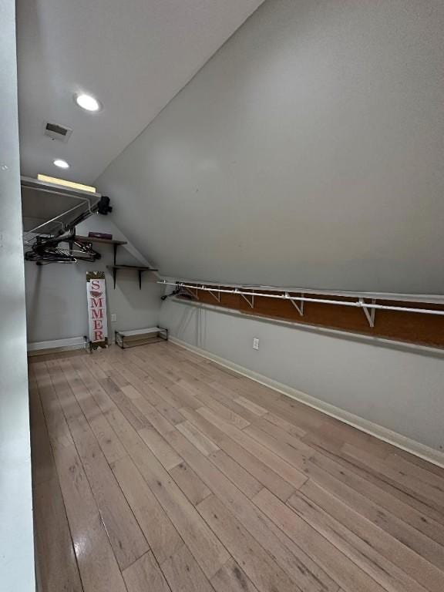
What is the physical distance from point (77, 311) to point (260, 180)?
10.1 feet

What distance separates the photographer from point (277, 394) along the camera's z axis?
2.21 m

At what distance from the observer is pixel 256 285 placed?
243 centimetres

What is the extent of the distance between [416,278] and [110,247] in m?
3.63

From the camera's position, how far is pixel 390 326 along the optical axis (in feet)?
5.44

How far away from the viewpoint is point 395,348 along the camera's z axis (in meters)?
1.63

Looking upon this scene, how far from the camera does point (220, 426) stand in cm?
171

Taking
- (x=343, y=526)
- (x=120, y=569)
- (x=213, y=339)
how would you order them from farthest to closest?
(x=213, y=339) > (x=343, y=526) > (x=120, y=569)

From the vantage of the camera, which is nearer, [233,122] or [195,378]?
[233,122]

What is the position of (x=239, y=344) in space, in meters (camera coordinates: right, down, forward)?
(0.21, 0.58, 2.72)

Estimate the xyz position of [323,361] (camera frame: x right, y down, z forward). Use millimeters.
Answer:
(896, 583, 1984)

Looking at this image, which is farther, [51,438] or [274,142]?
[51,438]

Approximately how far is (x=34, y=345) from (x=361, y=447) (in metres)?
3.70

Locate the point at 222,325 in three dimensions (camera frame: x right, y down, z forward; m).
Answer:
(0.01, 0.39, 2.96)

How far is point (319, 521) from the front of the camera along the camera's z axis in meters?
1.08

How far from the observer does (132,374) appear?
2533 mm

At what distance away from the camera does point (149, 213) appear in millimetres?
2523

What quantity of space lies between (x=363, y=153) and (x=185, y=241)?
1.84 meters

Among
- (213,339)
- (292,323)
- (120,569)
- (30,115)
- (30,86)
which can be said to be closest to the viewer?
(120,569)

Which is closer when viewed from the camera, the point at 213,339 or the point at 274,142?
the point at 274,142

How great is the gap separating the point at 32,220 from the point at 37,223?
0.05 meters

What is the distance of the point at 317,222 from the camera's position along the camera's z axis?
1.46 metres

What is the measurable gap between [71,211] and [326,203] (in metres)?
2.21
